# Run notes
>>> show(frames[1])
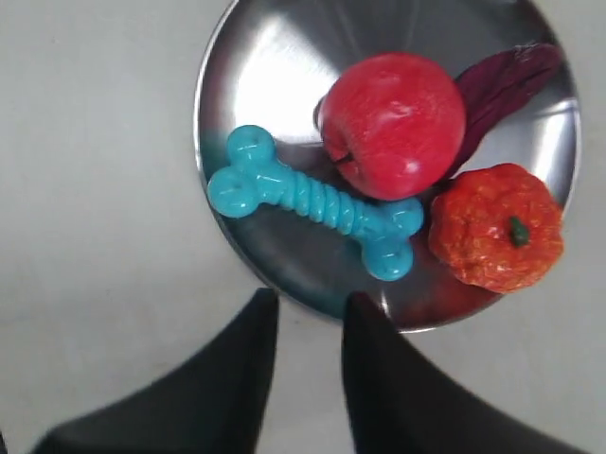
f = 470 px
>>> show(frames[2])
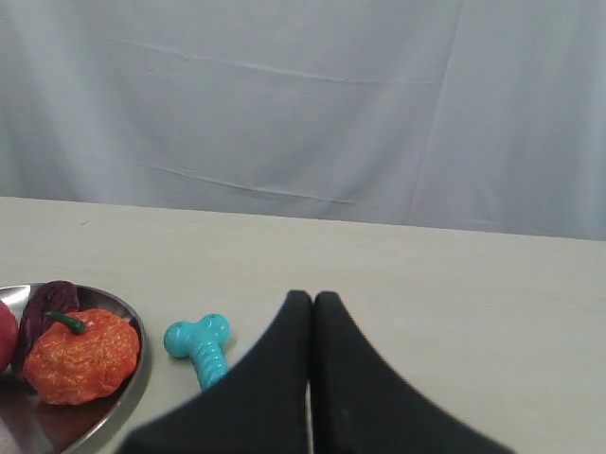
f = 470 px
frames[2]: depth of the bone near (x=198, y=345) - 40.5 cm
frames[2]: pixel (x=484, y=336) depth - 47.5 cm
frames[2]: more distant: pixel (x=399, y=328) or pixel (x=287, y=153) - pixel (x=287, y=153)
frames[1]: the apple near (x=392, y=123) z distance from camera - 24.3 cm
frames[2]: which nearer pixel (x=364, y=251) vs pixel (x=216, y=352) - pixel (x=216, y=352)
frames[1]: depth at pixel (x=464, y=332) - 34.3 cm
